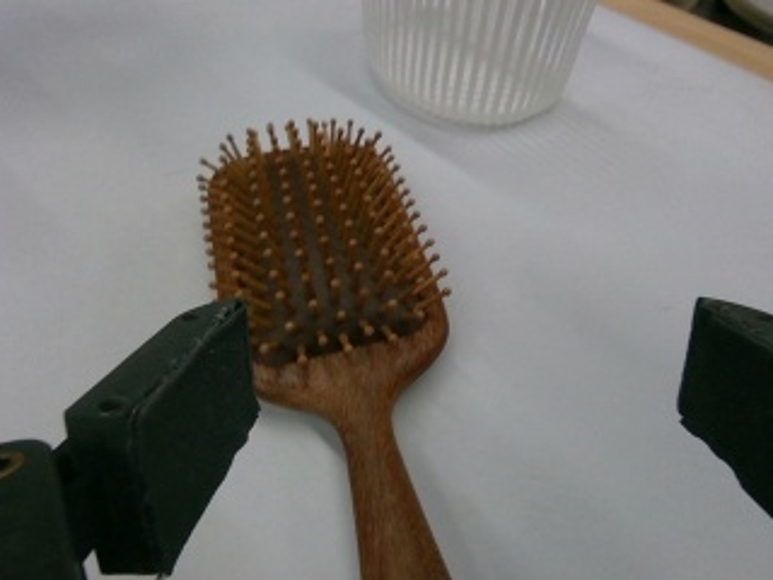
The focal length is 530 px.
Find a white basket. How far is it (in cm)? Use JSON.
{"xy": [472, 56], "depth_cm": 26.0}
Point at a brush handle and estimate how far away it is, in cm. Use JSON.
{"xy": [399, 554], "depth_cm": 14.6}
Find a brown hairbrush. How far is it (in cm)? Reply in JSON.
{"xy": [315, 247], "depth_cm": 20.7}
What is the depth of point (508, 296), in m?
0.226
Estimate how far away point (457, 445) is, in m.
0.184
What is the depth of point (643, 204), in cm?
26.7
